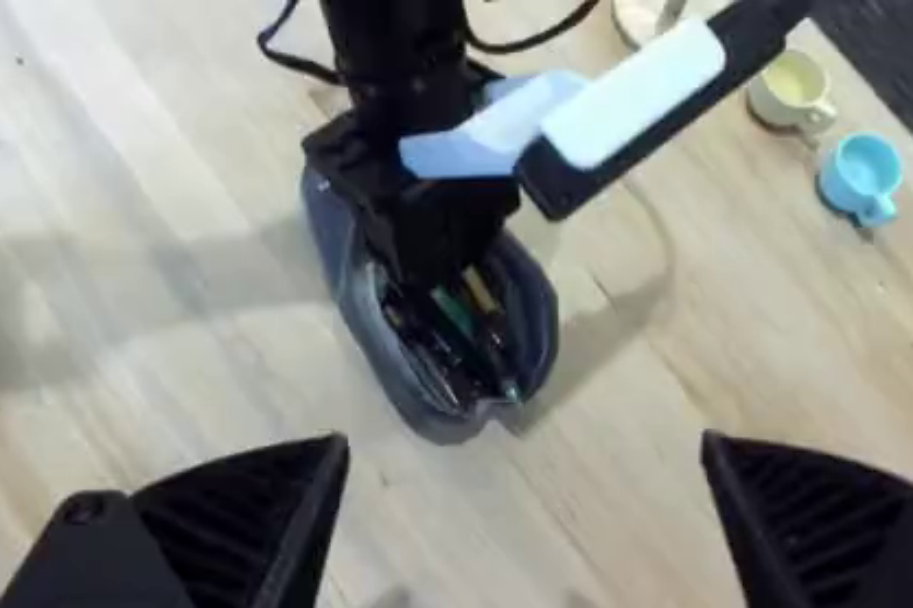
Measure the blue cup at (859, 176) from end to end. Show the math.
Actual span ≈ 7.2 cm
Endpoints: (859, 132), (859, 226)
Span in pixels = 226 - 132 = 94 px
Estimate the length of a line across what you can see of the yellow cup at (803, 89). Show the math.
Actual span ≈ 6.2 cm
Endpoints: (766, 126), (824, 69)
Span in pixels = sqrt((824 - 766)^2 + (126 - 69)^2) = 81 px
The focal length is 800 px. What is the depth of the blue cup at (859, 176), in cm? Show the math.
Distance = focal length * actual span / span in pixels = 800 * 7.2 / 94 = 61.3 cm
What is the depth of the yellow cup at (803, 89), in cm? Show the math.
Distance = focal length * actual span / span in pixels = 800 * 6.2 / 81 = 61.2 cm
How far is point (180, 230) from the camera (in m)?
0.55
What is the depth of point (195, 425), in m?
0.52
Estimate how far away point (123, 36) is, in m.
0.58
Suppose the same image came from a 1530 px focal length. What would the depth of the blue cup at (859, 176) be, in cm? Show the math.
Distance = focal length * actual span / span in pixels = 1530 * 7.2 / 94 = 117.2 cm
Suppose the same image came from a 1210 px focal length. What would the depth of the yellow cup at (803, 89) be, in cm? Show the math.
Distance = focal length * actual span / span in pixels = 1210 * 6.2 / 81 = 92.6 cm
